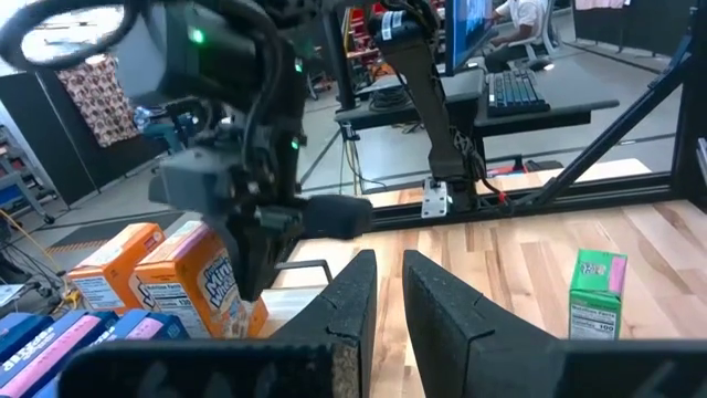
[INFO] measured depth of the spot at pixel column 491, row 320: 2.5 inches
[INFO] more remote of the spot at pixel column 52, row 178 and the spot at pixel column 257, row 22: The spot at pixel column 52, row 178
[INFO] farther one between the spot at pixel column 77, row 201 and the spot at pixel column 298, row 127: The spot at pixel column 77, row 201
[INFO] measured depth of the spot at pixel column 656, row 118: 110.8 inches
